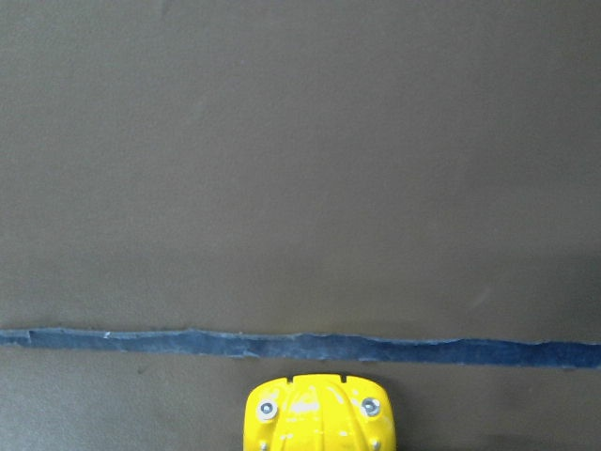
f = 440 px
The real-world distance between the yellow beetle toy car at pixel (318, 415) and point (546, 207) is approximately 9.7 centimeters.
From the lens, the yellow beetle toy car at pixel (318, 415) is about 13.3 centimeters away.
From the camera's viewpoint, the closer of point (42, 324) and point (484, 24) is point (484, 24).
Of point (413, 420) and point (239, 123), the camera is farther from point (413, 420).
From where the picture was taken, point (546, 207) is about 13.8 centimeters away.
